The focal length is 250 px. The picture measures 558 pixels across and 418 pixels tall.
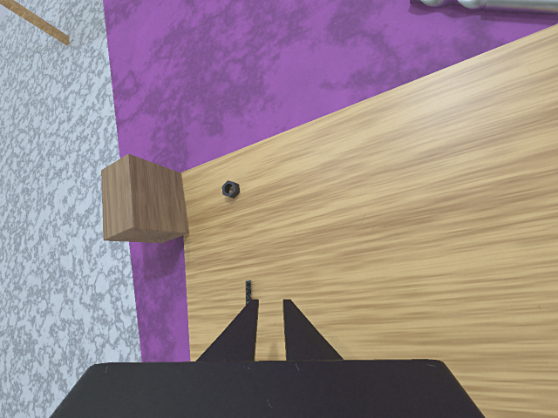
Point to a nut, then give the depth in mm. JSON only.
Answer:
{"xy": [227, 189], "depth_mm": 261}

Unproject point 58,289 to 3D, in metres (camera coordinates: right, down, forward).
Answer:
(-1.597, 0.585, 1.806)

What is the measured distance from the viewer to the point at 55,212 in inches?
78.79

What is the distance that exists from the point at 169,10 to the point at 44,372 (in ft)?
8.01

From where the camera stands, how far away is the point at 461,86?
187 mm

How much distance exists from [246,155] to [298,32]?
0.456ft

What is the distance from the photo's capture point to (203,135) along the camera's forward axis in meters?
0.29

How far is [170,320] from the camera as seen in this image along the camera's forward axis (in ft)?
0.89

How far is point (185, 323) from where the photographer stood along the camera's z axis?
10.35 inches

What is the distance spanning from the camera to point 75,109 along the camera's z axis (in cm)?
213.4

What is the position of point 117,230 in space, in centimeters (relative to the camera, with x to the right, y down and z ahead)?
(-14.8, 2.0, 22.8)

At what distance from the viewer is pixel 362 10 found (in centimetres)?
23.3

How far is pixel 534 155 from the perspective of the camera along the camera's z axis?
162mm

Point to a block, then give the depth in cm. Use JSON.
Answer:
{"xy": [142, 202], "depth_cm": 23.7}

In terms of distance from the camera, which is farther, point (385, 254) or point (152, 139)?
point (152, 139)

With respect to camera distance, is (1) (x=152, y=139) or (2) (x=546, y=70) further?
(1) (x=152, y=139)

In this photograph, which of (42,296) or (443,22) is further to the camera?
(42,296)

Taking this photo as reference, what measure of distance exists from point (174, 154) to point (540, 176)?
33.8 cm

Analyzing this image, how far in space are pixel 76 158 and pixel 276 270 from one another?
2447 mm
